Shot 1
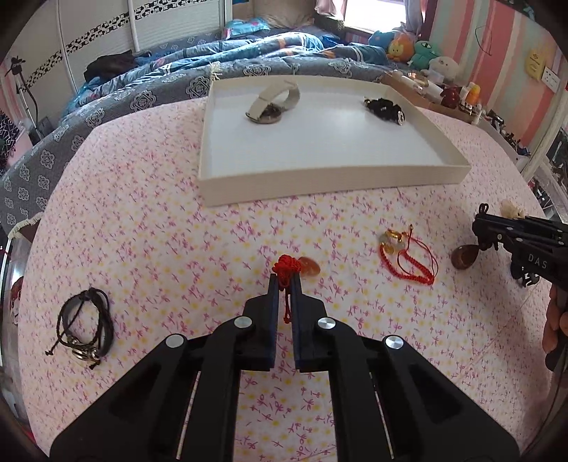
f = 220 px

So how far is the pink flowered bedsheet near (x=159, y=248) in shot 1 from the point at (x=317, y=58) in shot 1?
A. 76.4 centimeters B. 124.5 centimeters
A
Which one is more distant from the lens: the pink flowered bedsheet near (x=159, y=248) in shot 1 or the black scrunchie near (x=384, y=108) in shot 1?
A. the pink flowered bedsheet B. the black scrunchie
B
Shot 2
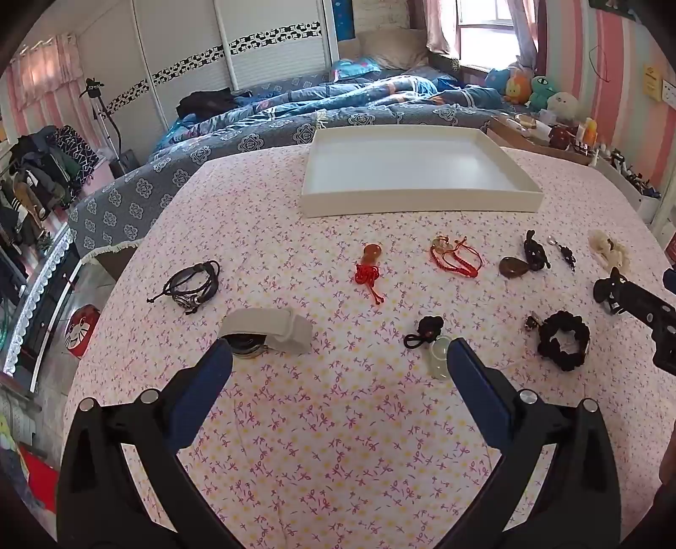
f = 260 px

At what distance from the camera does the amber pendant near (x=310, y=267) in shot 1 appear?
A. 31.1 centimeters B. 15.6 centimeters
B
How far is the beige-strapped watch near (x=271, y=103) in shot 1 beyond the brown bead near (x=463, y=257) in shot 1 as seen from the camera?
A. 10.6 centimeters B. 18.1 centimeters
A
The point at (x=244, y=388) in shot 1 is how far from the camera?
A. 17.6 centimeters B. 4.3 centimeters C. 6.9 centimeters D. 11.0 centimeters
D
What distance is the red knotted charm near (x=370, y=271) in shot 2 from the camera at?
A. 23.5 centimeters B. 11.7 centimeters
A
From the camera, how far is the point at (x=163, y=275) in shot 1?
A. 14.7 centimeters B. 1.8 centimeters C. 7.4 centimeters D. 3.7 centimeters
A
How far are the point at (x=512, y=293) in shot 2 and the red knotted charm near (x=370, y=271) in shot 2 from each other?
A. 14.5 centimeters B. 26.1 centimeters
A
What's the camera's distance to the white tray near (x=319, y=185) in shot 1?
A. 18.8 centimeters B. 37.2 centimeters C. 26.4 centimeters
A
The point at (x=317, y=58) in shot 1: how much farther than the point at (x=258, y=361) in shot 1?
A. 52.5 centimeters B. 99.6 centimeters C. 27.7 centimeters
A
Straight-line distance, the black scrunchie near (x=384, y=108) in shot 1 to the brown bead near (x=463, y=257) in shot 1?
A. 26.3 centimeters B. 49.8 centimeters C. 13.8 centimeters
A
